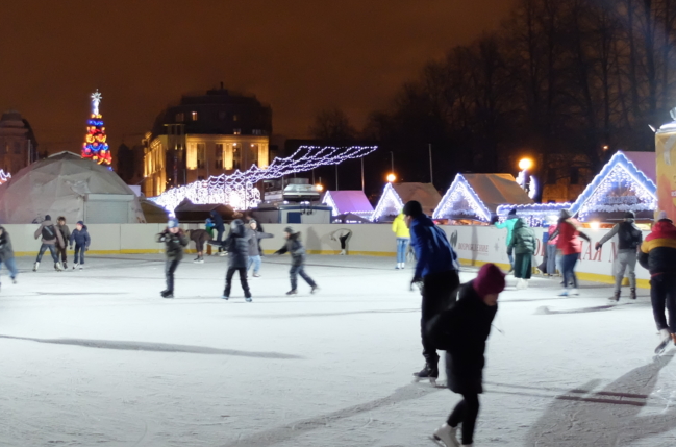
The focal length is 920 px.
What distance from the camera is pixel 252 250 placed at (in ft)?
59.3

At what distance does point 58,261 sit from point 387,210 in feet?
59.9

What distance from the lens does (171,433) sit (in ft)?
18.8

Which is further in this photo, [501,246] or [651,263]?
[501,246]

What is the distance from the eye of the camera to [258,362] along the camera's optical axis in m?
8.66

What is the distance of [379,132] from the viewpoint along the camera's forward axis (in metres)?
69.6

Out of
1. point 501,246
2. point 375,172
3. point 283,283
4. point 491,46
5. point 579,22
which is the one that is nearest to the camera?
point 283,283

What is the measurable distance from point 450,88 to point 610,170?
3486cm

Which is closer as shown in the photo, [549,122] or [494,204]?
[494,204]

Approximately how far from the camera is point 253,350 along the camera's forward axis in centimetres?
942

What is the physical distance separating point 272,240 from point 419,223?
2725 cm

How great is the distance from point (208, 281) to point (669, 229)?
1176 centimetres

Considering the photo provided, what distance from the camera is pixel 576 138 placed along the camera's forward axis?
126ft

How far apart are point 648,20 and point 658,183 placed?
59.0ft

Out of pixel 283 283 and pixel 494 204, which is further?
pixel 494 204

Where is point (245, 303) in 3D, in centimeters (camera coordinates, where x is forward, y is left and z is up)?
(1458, 148, -128)

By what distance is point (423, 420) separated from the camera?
6.23 meters

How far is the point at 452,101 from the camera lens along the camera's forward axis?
56.3 metres

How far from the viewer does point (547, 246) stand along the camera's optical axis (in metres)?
20.9

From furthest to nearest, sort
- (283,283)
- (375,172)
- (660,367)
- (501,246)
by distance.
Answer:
(375,172) > (501,246) > (283,283) > (660,367)

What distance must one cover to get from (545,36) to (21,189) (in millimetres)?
25742

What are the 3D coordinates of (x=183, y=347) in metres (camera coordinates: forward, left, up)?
(9.59, 1.63, -1.30)

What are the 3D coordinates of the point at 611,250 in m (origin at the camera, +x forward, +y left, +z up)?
(19.20, -5.60, -0.55)
